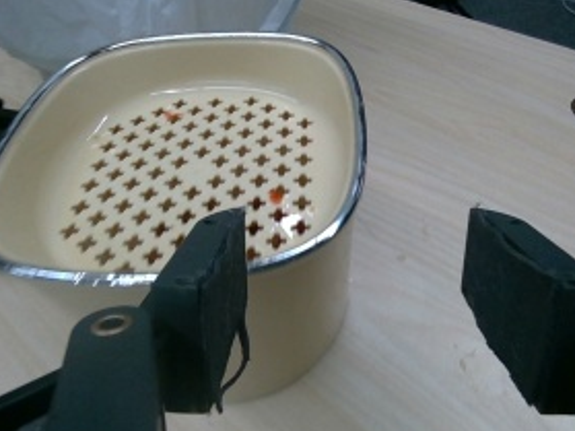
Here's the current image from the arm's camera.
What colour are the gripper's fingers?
Dark grey or black
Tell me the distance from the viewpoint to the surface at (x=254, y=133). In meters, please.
About 0.212 metres.
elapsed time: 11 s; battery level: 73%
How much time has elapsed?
11 s
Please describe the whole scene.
A rounded container sits on a light wood-grain table, and a few small reddish bits lie on its perforated surface. Two gripper fingers reach in from the lower left and the right. Behind the container, at the top left, is something pale and translucent that looks like plastic.
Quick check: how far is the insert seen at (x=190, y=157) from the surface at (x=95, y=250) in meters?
About 0.057 metres.
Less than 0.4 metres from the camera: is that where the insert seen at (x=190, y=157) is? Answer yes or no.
Yes.
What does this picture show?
A cream-coloured container with a shiny metallic rim and a surface full of cross-shaped holes stands on a pale wooden table, with dark gripper fingers in front.
